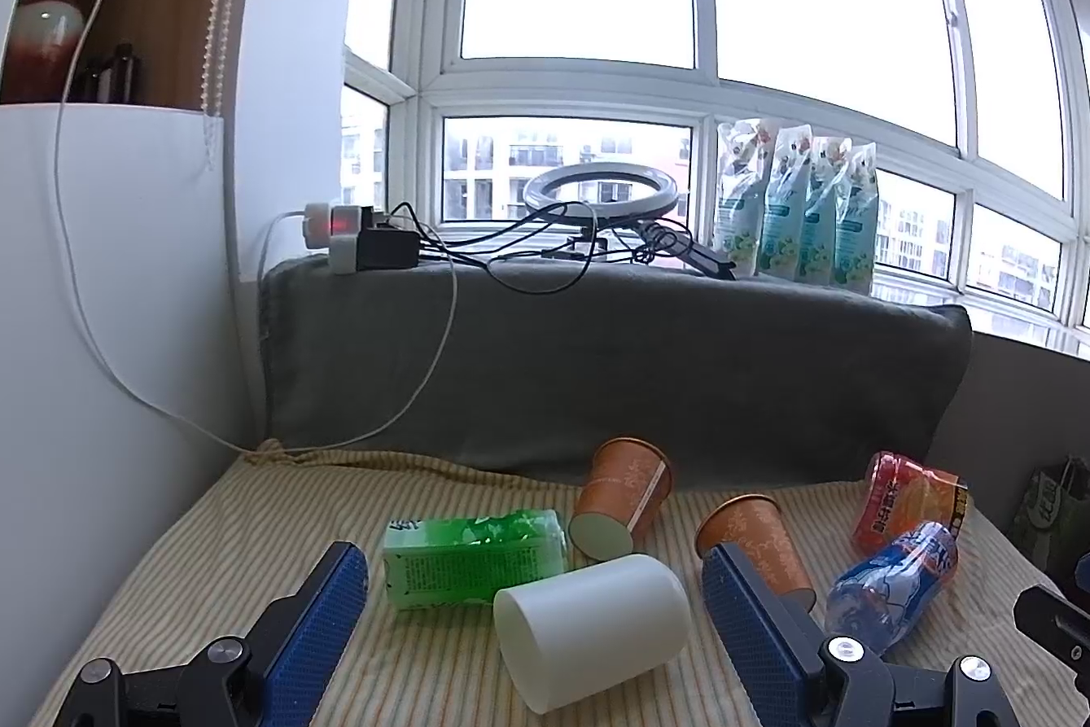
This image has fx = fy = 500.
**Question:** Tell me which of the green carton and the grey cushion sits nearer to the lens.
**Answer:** The green carton

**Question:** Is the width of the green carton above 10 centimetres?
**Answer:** No

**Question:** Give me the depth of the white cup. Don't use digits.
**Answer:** Twenty-three centimetres

